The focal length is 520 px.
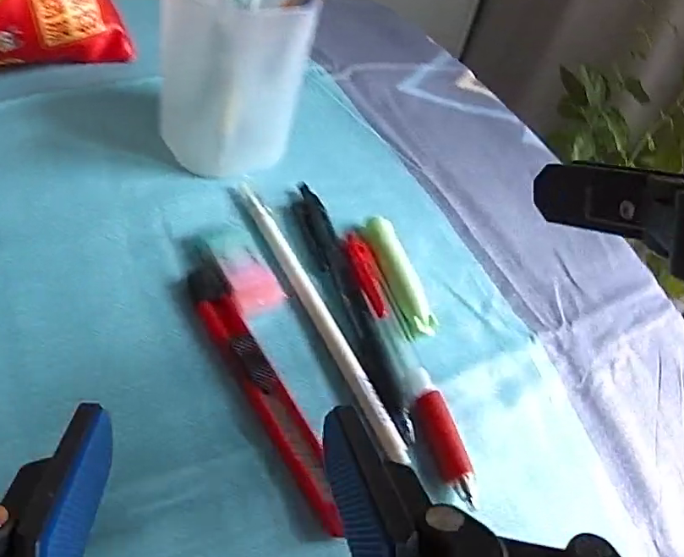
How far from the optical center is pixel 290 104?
25.5 centimetres

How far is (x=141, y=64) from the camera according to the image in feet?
1.044

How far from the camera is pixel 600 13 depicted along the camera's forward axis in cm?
68.3

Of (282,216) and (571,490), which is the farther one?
(282,216)

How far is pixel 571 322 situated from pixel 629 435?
6.8 centimetres

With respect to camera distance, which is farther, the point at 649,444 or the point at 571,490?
the point at 649,444

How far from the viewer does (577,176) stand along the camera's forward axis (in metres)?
0.145

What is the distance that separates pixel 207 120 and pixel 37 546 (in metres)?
0.212

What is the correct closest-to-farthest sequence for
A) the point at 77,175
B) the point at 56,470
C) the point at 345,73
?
the point at 56,470 < the point at 77,175 < the point at 345,73

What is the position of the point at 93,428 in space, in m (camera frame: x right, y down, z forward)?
(-0.052, 0.032, 0.098)

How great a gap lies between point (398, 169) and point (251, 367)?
169mm

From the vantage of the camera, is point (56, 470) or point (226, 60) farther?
point (226, 60)

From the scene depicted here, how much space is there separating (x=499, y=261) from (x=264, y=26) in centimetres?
16.9

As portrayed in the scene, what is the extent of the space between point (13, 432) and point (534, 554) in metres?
0.164

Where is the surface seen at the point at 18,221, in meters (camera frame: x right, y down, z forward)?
(-0.150, -0.028, 0.207)

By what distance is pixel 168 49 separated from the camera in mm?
222

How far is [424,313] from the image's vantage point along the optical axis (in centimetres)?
22.5

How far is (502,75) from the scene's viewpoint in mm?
910

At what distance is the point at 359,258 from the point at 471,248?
0.076 metres

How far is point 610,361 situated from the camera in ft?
0.825

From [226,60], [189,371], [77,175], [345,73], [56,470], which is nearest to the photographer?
[56,470]

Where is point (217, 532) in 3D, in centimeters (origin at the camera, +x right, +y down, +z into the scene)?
(-3.7, 8.3, 15.1)

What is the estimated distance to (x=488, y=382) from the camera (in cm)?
22.1
